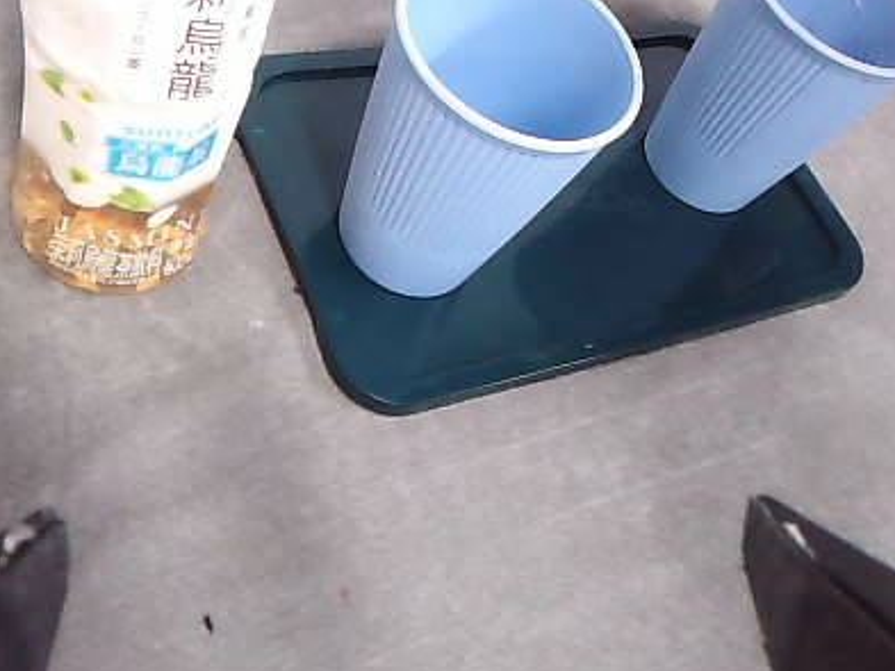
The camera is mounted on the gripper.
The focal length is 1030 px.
Which way and how far, on each of its three axes, should the hand travel to reach the bottle? [cm] Round it. Answer in a sentence.
Go 6 cm left, 5 cm up and 15 cm forward.
Is the tray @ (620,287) sitting left or right of the fingertips? Answer in a sentence.
For the tray, it's right.
would 50 cm of forward travel leave the gripper short of the tray
(yes/no)
No
